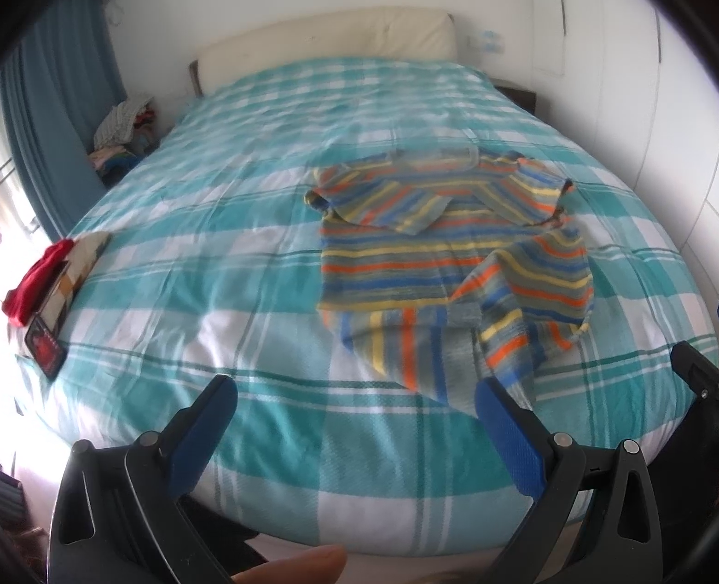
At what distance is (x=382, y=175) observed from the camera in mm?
452

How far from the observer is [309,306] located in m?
0.30

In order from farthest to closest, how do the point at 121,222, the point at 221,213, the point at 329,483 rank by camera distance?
the point at 121,222 → the point at 221,213 → the point at 329,483

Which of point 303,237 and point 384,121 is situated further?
point 384,121

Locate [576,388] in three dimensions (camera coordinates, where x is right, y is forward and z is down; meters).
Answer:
(0.203, 0.196, 0.088)

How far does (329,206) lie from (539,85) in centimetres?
202.8

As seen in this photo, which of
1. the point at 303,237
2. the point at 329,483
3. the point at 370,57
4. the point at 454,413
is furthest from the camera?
the point at 370,57

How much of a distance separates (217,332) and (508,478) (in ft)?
1.03

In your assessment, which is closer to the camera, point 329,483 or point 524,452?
point 524,452

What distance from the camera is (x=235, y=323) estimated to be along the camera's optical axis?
0.29 m

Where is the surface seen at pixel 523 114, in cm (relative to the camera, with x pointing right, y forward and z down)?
(54.1, 68.6, -58.5)

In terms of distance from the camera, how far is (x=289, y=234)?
0.39 m

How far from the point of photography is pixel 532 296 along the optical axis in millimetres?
254

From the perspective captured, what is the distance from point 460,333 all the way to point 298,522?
20.6 centimetres

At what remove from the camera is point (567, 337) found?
0.21 metres

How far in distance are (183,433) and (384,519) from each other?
171 millimetres

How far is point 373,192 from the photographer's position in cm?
41.7

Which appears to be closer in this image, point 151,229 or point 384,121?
point 151,229

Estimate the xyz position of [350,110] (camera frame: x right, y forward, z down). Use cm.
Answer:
(-2.8, 83.9, -62.9)

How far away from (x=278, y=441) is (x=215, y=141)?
1.06 m

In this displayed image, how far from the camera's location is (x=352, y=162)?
1.635 ft

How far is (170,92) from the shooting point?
1.36 meters

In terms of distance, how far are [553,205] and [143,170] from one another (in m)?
1.41
